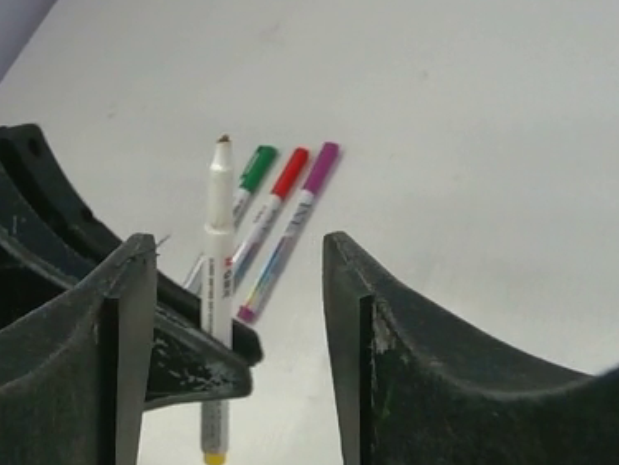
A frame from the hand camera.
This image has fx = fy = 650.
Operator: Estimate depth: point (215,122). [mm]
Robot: Approximately 543 mm
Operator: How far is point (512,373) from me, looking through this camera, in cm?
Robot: Approximately 7.4 cm
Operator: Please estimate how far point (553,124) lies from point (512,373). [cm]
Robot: Approximately 37.3 cm
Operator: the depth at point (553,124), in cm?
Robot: Approximately 41.3 cm
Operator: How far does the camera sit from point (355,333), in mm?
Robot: Approximately 106 mm
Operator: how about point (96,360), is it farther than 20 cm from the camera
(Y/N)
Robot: N
